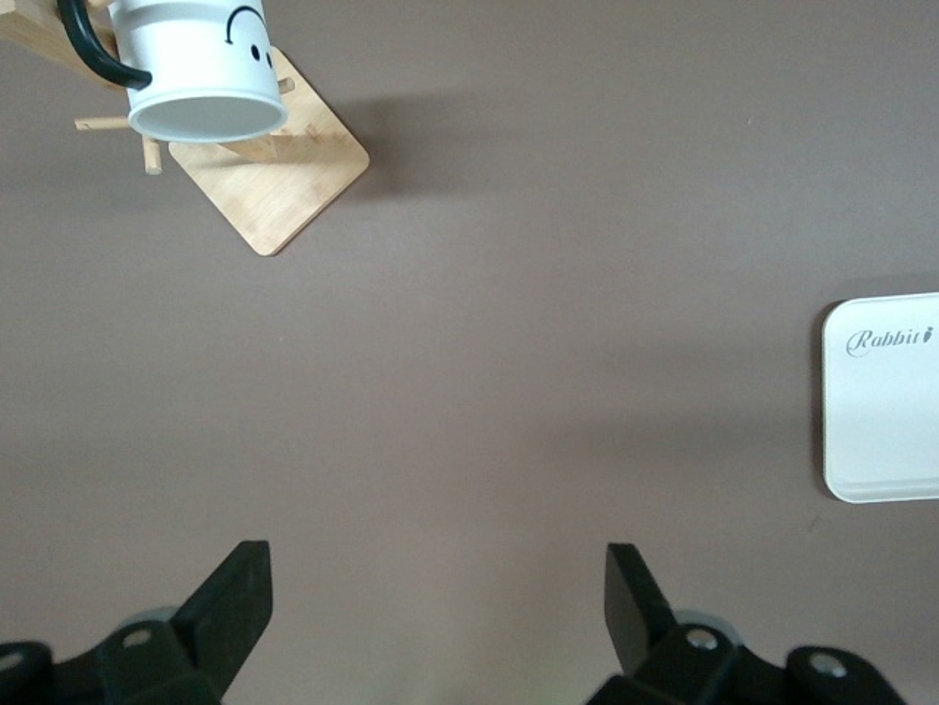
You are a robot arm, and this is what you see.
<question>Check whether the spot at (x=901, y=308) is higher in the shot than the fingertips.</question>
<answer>yes</answer>
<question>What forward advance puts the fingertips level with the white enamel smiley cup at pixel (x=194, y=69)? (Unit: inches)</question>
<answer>6.7</answer>
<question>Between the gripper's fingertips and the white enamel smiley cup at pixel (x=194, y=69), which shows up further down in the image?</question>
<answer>the gripper's fingertips</answer>
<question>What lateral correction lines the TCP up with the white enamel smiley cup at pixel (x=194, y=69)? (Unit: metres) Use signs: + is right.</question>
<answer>-0.147</answer>
